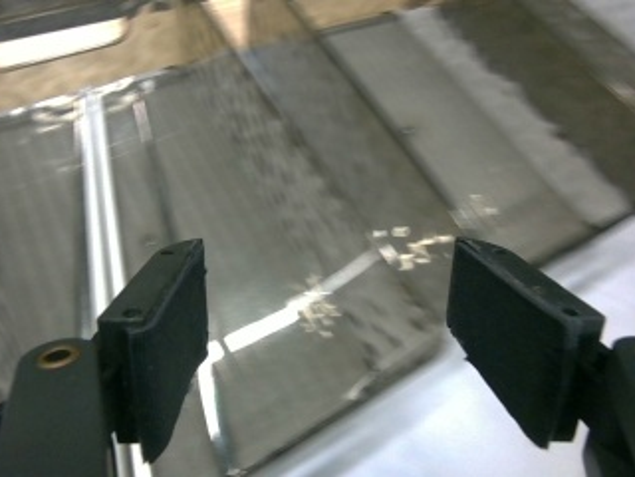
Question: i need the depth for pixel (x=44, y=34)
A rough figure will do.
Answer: 24 centimetres

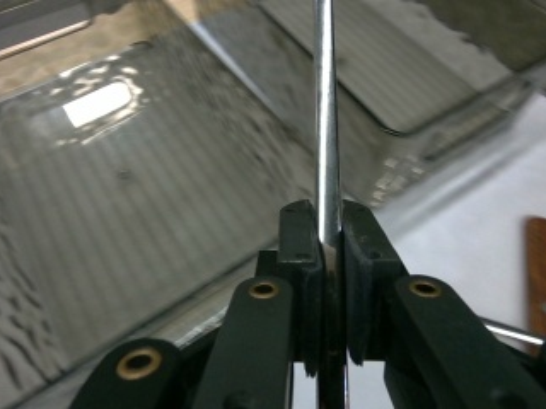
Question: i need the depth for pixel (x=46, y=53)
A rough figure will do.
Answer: 30 centimetres

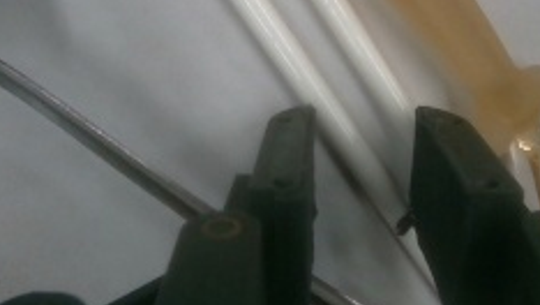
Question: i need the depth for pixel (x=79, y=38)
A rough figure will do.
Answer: 11 centimetres

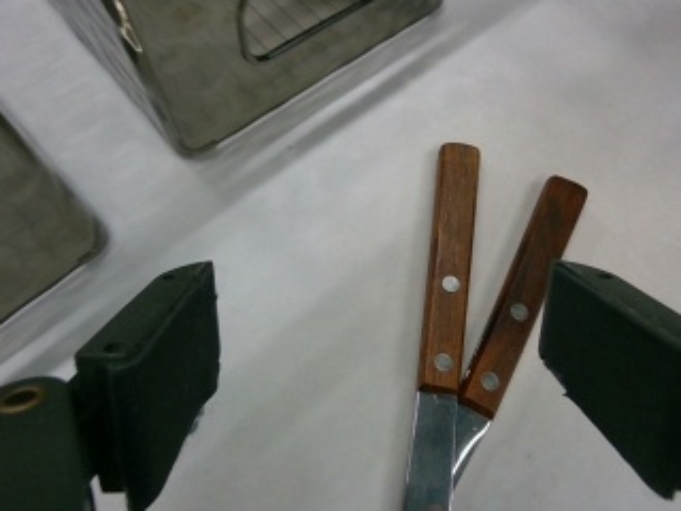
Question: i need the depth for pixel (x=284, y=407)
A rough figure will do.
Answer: 15 centimetres

